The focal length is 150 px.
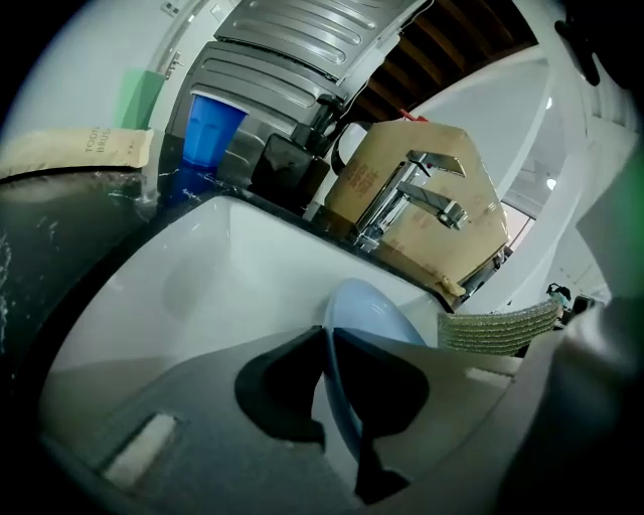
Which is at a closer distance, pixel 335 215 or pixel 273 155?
pixel 273 155

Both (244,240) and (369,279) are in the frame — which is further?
(369,279)

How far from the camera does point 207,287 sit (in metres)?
0.14

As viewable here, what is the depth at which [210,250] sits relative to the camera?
5.51 inches

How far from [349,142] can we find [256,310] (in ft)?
4.05

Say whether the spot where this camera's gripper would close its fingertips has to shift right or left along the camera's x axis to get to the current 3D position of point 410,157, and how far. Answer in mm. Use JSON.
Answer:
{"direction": "right", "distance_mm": 126}

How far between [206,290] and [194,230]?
0.228ft

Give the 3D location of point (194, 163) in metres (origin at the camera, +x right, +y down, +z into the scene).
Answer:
(-0.146, -0.101, 0.123)

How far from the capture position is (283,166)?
151mm

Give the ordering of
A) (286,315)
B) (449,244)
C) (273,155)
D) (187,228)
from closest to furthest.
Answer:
(187,228) < (273,155) < (286,315) < (449,244)

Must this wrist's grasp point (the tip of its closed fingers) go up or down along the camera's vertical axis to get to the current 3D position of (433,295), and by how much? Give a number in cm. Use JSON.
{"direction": "down", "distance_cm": 4.2}

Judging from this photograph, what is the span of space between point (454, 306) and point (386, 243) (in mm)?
235

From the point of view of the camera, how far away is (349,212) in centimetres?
46.3

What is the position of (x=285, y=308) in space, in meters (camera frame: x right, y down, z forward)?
(-0.062, 0.085, 0.222)

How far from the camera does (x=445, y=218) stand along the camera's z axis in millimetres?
134

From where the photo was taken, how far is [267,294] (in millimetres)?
214

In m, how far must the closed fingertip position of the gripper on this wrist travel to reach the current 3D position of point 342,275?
0.12

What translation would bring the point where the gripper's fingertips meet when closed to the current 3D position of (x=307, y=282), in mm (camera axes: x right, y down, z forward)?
(-35, -10, 113)

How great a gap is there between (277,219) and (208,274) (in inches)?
3.92

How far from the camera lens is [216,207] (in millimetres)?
133

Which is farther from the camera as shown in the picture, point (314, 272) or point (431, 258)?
point (431, 258)

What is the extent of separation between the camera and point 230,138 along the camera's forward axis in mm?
137

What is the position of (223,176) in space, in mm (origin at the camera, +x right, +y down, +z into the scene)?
(-115, -87, 142)

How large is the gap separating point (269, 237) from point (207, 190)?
8.9 cm

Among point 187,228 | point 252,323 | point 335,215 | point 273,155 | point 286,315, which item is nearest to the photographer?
point 187,228

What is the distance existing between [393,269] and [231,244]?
246 mm

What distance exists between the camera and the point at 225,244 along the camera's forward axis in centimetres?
16.9
